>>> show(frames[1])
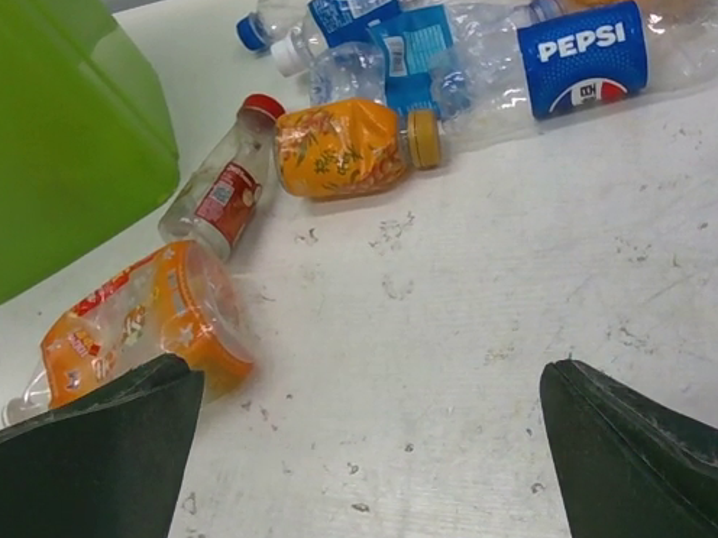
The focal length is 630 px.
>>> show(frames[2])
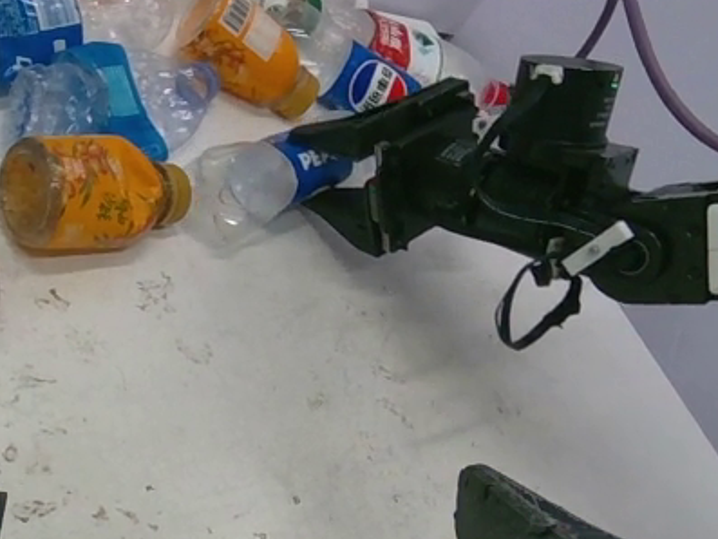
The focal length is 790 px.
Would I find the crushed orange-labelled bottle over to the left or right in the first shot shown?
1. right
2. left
2

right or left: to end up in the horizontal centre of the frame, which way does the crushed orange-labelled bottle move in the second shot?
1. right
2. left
1

